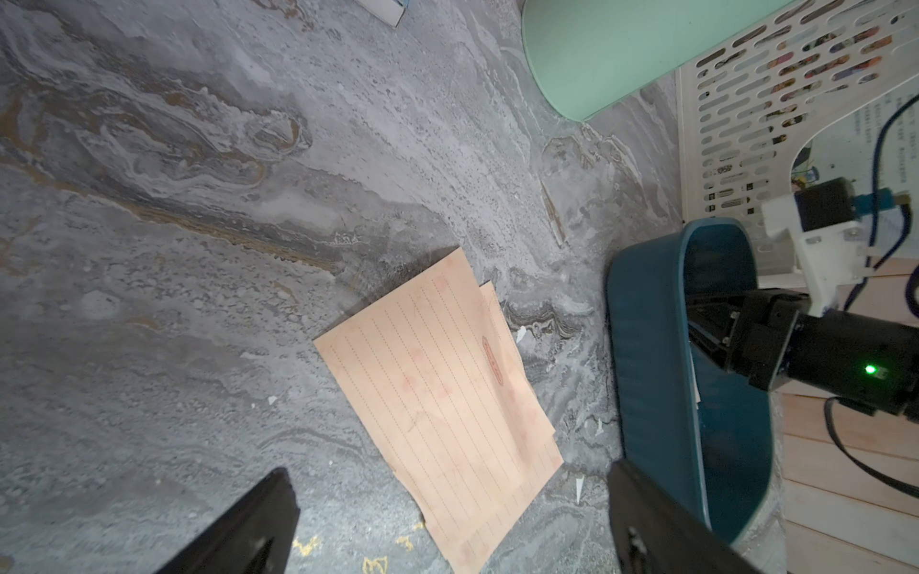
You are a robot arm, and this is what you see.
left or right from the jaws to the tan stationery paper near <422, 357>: Left.
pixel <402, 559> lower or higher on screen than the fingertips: Lower.
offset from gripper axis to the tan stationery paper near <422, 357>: Left by 1.7 cm; down by 2.8 cm.
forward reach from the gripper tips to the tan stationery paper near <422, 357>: 8.9 cm.
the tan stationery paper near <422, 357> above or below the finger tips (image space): Above.
